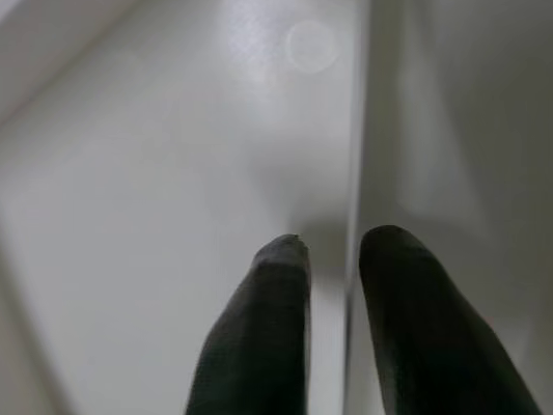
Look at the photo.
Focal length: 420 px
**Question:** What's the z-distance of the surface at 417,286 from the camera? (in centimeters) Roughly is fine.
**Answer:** 7 centimeters

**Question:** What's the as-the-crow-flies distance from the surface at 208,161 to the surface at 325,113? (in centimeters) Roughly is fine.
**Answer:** 3 centimeters

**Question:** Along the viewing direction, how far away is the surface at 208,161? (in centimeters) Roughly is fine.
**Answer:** 11 centimeters

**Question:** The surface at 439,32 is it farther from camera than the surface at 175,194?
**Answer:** no

